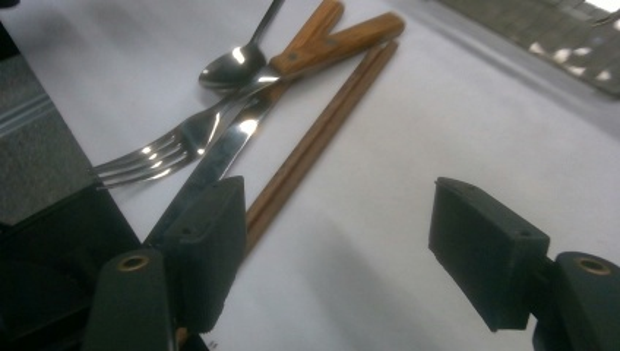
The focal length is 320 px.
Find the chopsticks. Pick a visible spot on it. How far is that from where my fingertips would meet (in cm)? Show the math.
Where the fingertips would meet: pixel (334, 194), depth ≈ 11.2 cm
Chopsticks: pixel (322, 132), depth ≈ 17.0 cm
Ahead = object depth - fingertip depth = 17.0 - 11.2 = 5.8 cm
Right of the fingertips ≈ -0.2 cm
Down from the fingertips ≈ -3.0 cm
Straight-line distance = √(ahead² + right² + down²) = √(5.8² + (-0.2)² + (-3.0)²) = 6.5 cm
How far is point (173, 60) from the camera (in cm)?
20.1
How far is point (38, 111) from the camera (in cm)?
103.2
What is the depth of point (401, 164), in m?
0.16
